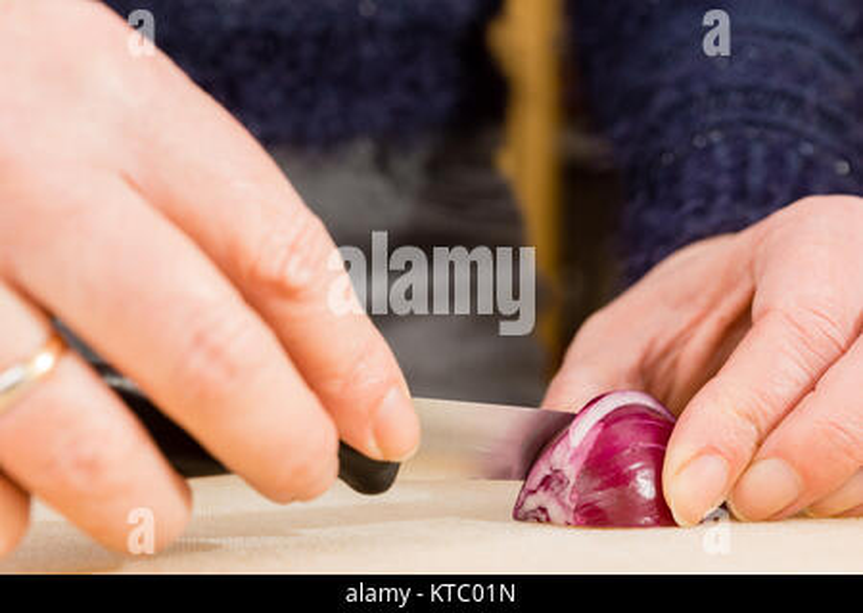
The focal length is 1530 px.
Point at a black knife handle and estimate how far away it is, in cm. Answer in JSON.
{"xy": [211, 466], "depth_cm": 32.4}
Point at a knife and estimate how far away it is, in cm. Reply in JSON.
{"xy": [434, 458], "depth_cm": 35.0}
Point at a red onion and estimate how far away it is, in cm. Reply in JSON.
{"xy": [603, 466], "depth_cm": 33.5}
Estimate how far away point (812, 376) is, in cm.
35.4
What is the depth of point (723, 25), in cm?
50.4
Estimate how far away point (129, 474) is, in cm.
29.0
